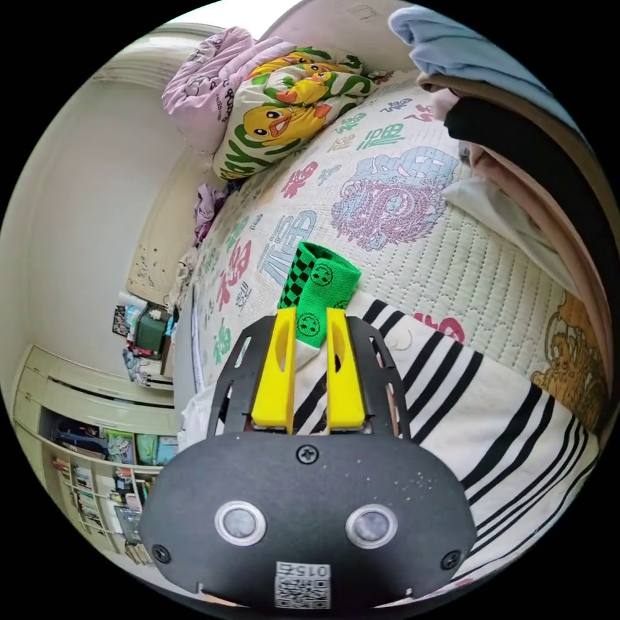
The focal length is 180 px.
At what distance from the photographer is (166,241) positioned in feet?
5.258

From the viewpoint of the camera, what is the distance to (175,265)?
5.730ft

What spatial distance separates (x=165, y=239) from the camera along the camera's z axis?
1583 millimetres

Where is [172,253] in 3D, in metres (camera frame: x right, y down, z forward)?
(-1.619, -0.720, 1.678)

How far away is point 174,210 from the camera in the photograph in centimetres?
150.7

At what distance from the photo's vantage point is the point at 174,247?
1.666m

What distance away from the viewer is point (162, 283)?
1.748 m

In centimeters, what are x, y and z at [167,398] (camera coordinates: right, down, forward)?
(-238.8, 134.3, 228.2)

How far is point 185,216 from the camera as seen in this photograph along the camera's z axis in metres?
1.586

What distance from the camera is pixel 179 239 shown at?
1.658m

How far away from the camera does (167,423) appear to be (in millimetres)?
1954
